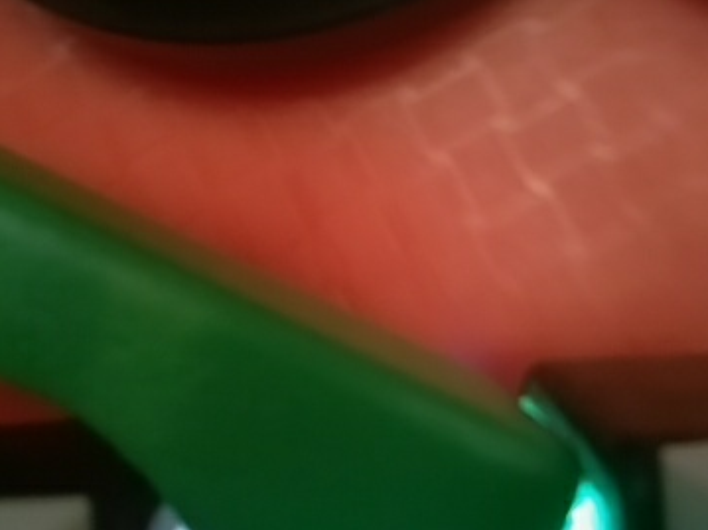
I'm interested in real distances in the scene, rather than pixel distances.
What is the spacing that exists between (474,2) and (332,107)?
0.075 feet

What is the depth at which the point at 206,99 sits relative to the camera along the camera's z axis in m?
0.083

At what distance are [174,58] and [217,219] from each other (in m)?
0.022

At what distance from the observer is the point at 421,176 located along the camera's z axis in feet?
0.272

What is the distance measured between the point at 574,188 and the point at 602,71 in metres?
0.016

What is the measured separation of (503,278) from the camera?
0.083 meters

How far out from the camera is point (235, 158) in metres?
0.083

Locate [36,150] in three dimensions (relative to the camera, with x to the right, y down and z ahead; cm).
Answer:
(-4.1, -1.5, 8.4)

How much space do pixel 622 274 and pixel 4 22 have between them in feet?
0.287

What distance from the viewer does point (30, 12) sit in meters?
0.083

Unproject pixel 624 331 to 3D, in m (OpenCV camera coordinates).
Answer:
(0.035, 0.009, 0.083)

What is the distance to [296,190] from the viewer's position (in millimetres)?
83

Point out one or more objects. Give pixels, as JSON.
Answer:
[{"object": "green block", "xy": [269, 414]}]

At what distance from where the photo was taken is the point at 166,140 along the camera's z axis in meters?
0.083

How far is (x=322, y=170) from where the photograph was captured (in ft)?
0.273
